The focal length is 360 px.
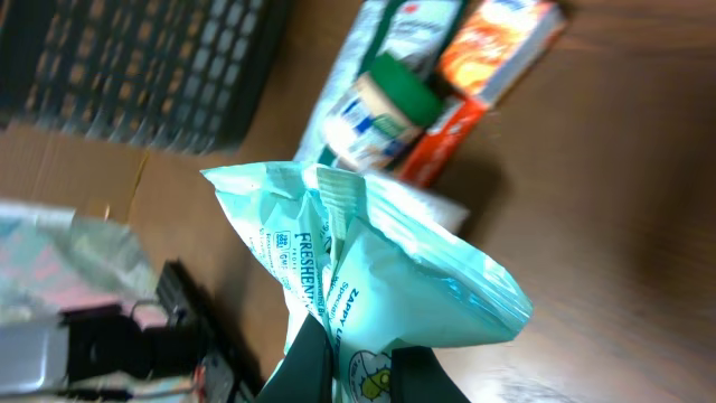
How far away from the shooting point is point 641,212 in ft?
0.656

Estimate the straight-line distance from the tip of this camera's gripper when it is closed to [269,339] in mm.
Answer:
349

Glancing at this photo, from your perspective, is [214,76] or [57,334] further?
[214,76]

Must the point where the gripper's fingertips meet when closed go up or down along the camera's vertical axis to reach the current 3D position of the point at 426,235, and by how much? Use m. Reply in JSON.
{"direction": "up", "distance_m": 0.027}

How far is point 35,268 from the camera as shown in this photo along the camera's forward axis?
2.783ft

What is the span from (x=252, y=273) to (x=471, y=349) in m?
0.292

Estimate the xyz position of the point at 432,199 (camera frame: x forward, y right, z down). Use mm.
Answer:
(248, 53, 0)

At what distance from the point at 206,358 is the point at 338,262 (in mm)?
429

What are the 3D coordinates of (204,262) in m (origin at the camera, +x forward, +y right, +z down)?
(0.551, -0.229, 0.095)

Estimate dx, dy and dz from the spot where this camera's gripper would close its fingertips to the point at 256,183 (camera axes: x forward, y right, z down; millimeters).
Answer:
(6, -27, -40)

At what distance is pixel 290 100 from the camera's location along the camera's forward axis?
0.473 m

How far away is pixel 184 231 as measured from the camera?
623 millimetres

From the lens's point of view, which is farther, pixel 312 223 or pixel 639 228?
pixel 639 228

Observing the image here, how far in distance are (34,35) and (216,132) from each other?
206mm

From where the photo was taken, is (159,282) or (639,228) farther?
(159,282)

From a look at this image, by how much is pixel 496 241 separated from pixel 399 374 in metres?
0.211

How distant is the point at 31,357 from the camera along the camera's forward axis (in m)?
0.319

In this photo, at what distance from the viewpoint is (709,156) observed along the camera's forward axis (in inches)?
7.31

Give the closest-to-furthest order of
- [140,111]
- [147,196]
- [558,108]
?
[558,108], [140,111], [147,196]

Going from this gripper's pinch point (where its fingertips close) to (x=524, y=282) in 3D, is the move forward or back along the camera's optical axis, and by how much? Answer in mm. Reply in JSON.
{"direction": "forward", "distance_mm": 140}

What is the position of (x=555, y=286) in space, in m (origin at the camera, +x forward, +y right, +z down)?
(0.222, 0.124, 0.053)

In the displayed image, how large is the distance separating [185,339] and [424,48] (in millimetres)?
419

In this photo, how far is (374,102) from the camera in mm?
268

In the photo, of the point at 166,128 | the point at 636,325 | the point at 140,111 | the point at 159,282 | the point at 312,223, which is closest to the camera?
the point at 312,223

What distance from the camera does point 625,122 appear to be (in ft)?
0.700

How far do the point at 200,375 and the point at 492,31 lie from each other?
1.524 feet

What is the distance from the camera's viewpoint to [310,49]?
464 mm
